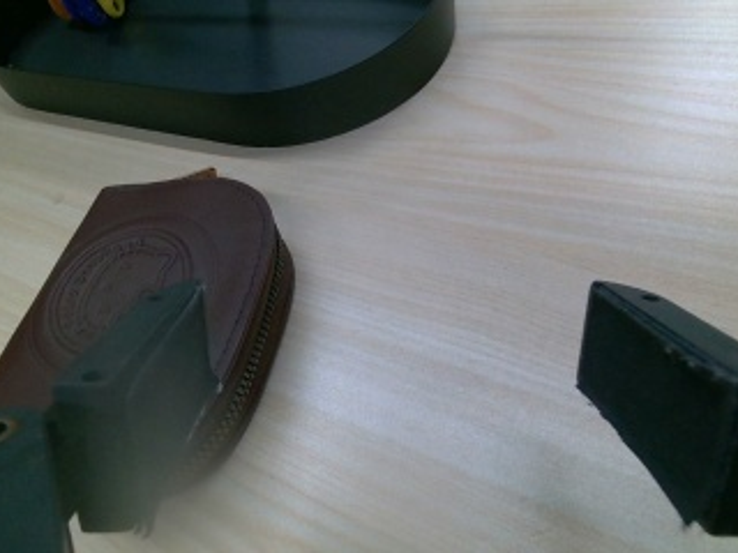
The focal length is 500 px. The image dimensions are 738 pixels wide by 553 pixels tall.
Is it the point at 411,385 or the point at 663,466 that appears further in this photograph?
the point at 411,385

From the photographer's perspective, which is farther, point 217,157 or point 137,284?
point 217,157

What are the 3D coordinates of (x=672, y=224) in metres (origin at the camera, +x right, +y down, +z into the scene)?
(0.099, -0.017, 0.166)

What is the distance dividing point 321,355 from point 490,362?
0.173 ft

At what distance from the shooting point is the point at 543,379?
0.481 ft

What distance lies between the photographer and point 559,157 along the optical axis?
0.189m

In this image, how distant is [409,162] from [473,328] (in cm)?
7.7

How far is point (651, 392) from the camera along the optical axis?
8.0 cm

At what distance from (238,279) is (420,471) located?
7.6 cm

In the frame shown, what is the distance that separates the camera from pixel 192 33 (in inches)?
11.22

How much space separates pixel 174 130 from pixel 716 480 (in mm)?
238

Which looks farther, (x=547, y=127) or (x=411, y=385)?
(x=547, y=127)

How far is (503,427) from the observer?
14.1cm

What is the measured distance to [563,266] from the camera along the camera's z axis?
6.49 inches

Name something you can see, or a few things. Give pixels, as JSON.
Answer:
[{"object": "brown pouch", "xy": [148, 286]}]

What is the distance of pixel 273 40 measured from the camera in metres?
0.264

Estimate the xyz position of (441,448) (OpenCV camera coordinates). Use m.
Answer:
(0.020, 0.048, 0.141)

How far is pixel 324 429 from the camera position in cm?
14.9
